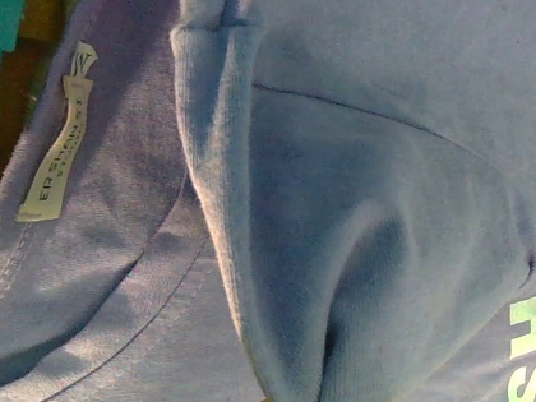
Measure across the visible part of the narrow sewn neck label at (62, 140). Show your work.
True span ≈ 5.1 cm
Endpoints: (36, 220), (93, 48)
Span in pixels = √((93 − 36)² + (220 − 48)²) = 181 px
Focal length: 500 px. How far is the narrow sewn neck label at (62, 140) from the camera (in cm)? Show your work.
Distance = focal length × true span ÷ span in pixels = 500 × 5.1 ÷ 181 = 14.1 cm
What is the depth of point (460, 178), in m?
0.170
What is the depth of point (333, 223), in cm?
10.9
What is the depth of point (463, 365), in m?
0.217
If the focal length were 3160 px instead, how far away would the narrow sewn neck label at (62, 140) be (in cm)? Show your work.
Distance = focal length × true span ÷ span in pixels = 3160 × 5.1 ÷ 181 = 89.0 cm
